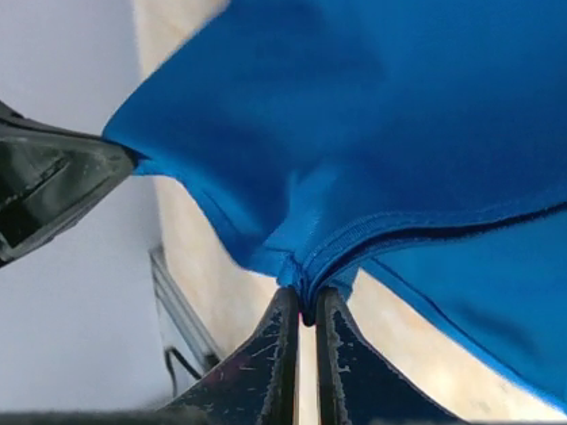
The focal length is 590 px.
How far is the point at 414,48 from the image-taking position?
9.40 inches

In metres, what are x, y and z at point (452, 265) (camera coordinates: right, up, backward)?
(0.074, -0.023, -0.250)

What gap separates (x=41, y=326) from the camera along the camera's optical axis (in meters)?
0.787

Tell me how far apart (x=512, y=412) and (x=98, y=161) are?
0.739ft

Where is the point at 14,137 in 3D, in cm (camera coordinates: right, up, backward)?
(-13.1, 3.7, -29.7)

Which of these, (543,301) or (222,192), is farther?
(222,192)

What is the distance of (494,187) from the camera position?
8.32 inches

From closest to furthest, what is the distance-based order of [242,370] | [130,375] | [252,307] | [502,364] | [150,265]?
[242,370]
[502,364]
[252,307]
[150,265]
[130,375]

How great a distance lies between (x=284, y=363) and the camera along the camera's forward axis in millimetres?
95

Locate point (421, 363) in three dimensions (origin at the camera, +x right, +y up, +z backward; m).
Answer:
(0.071, -0.077, -0.295)

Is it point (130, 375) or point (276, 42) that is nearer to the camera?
point (276, 42)

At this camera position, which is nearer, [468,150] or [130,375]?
[468,150]

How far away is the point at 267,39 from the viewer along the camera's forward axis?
0.309 metres

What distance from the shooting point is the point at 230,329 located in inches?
22.78

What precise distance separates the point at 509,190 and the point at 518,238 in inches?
0.78

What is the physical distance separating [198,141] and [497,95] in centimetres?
14.1

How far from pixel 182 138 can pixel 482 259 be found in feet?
0.492

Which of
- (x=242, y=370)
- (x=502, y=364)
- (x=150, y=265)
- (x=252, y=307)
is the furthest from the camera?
(x=150, y=265)

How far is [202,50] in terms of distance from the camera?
0.315 meters

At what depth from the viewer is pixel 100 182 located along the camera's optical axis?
300 millimetres

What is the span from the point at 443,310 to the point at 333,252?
13.4cm

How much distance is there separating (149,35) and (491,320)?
1.575 feet

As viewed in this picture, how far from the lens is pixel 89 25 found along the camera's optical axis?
64.7cm
